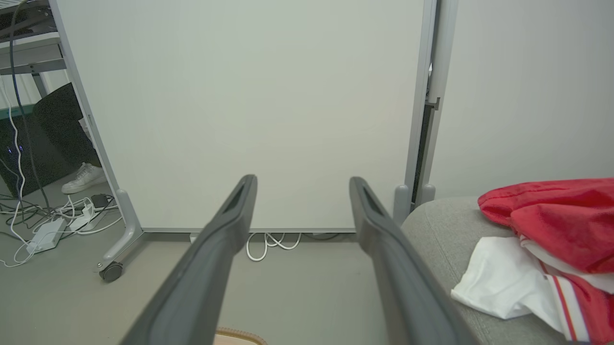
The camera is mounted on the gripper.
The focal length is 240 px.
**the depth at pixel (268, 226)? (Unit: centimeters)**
Measured from the camera, pixel (268, 226) is 84.0 centimeters away.

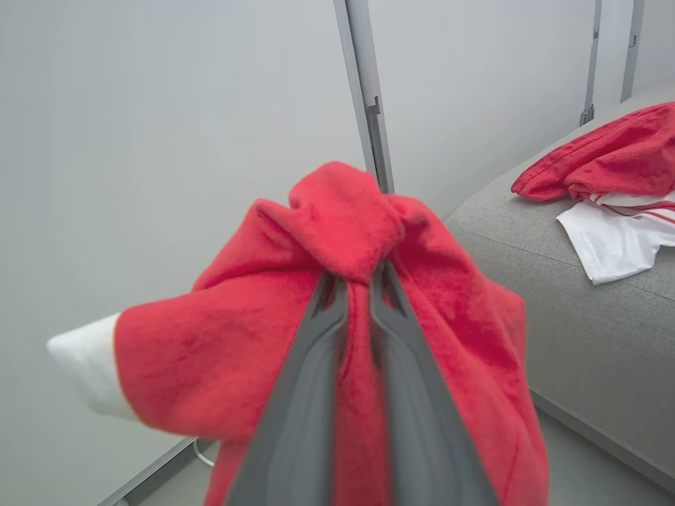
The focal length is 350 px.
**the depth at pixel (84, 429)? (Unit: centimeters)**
Measured from the camera, pixel (84, 429) is 54.5 centimeters away.

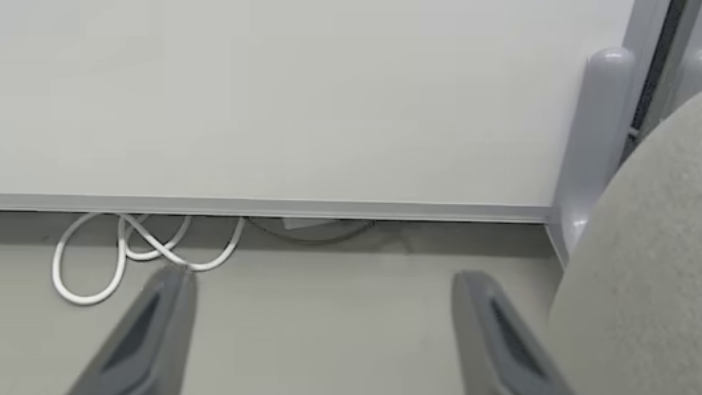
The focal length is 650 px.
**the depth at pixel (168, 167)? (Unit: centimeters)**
Measured from the camera, pixel (168, 167) is 63.7 centimeters away.

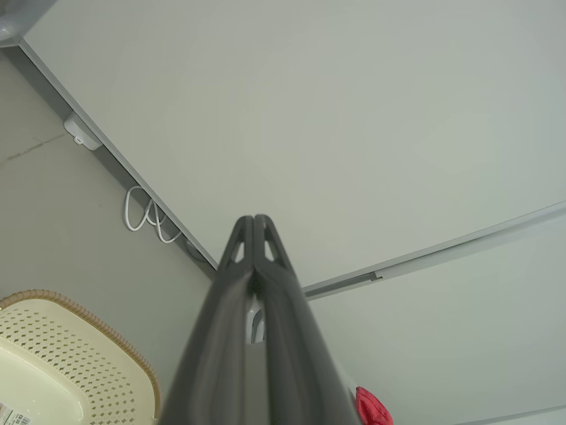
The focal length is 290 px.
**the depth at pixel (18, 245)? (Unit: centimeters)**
Measured from the camera, pixel (18, 245) is 47.3 centimeters away.

